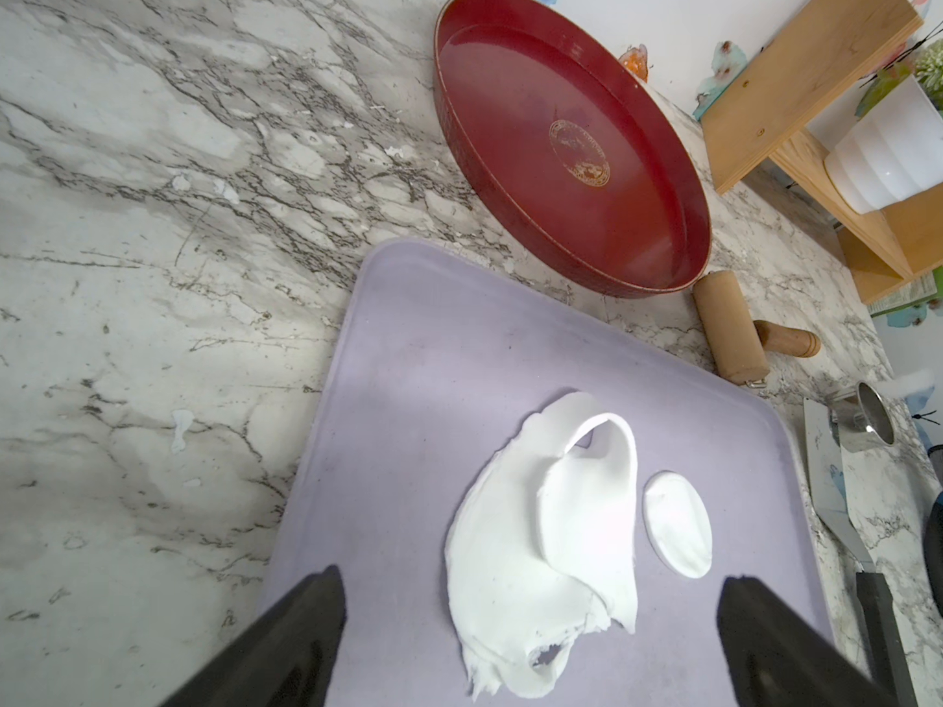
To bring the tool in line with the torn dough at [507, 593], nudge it left.
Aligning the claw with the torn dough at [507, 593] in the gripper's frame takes 0.011 meters left and 0.108 meters down.
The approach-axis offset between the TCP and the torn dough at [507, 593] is 0.077 meters.
